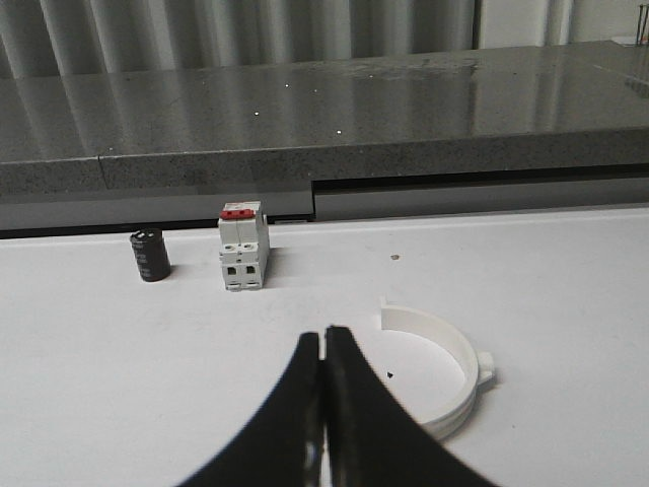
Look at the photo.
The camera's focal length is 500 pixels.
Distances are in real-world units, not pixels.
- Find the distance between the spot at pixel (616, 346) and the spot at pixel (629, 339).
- 1.5 centimetres
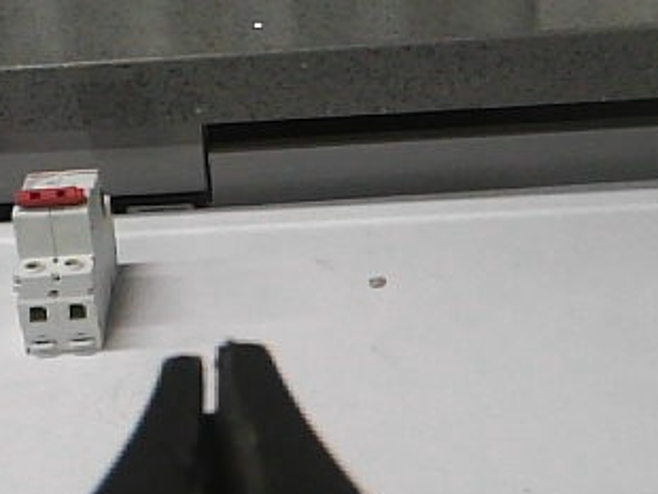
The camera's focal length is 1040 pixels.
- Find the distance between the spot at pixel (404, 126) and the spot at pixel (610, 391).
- 20.5 centimetres
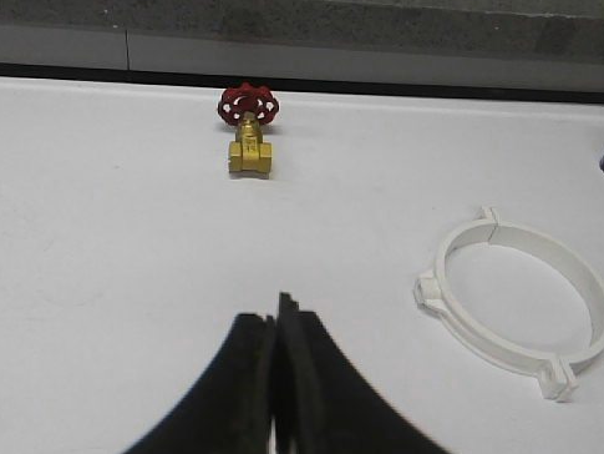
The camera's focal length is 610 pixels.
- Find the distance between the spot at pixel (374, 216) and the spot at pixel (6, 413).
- 28.8 centimetres
